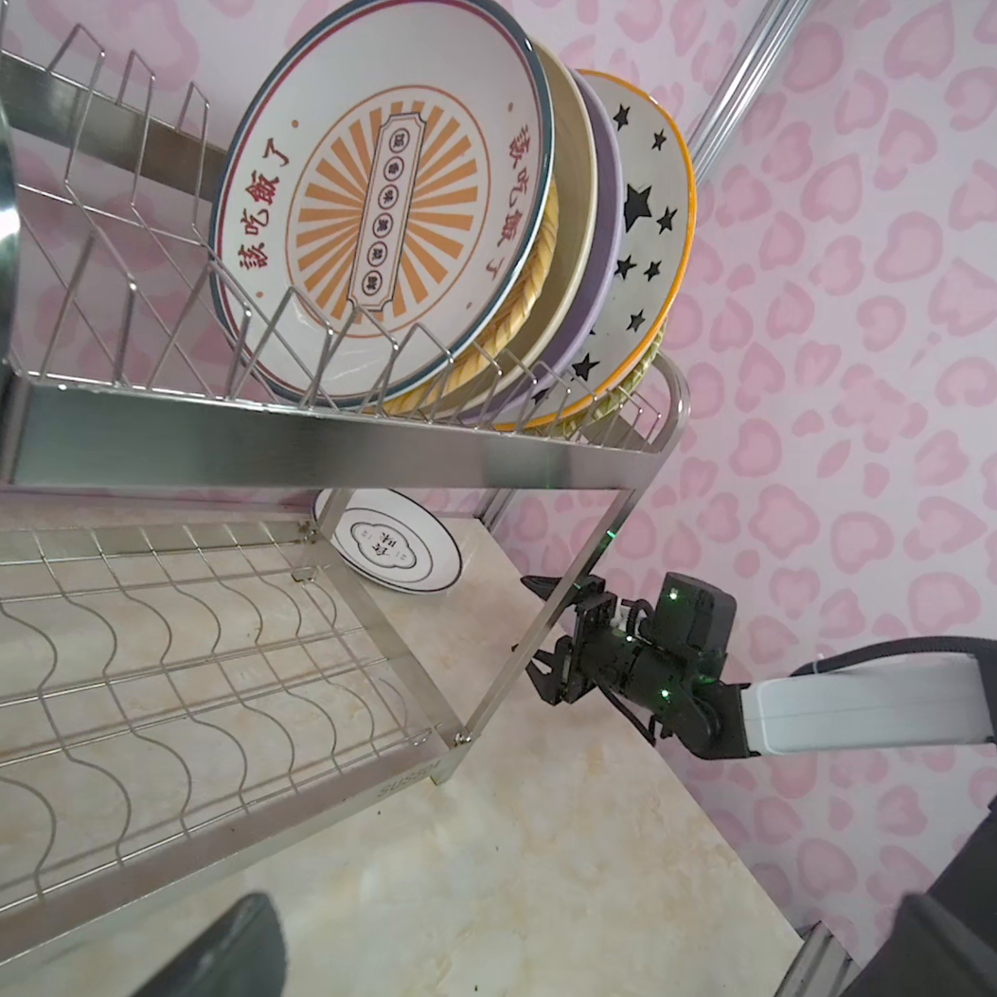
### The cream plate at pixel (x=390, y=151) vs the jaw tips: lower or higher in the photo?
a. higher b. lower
a. higher

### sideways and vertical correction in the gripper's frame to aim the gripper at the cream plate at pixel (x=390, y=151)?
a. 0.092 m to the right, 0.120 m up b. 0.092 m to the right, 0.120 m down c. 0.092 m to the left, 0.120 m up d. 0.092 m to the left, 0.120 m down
c. 0.092 m to the left, 0.120 m up

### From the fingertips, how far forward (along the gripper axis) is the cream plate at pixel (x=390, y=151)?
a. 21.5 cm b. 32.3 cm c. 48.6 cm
b. 32.3 cm

